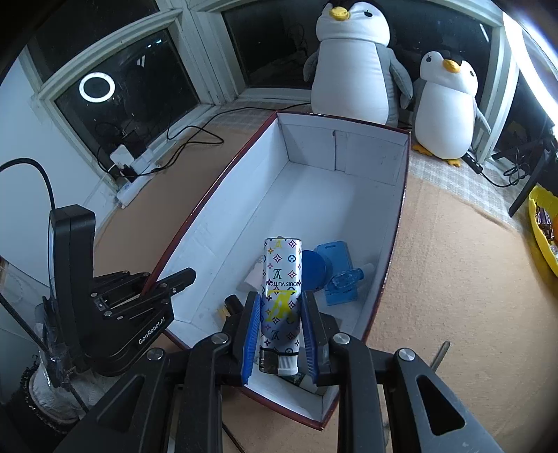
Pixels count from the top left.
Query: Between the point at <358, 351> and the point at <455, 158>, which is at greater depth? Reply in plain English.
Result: Of the two, the point at <358, 351> and the point at <455, 158>, the farther is the point at <455, 158>.
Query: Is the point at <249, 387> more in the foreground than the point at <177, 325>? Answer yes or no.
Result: Yes.
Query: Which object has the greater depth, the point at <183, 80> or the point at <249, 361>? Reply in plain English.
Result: Comparing the point at <183, 80> with the point at <249, 361>, the object at greater depth is the point at <183, 80>.
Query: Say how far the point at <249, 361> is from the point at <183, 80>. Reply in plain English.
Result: A string stretched from the point at <249, 361> to the point at <183, 80> would measure 71.4cm.
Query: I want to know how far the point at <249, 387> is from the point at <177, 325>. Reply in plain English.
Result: The segment joining the point at <249, 387> and the point at <177, 325> has a length of 12.3cm.
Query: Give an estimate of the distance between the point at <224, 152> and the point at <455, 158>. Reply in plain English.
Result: The distance separating the point at <224, 152> and the point at <455, 158> is roughly 46.4cm.
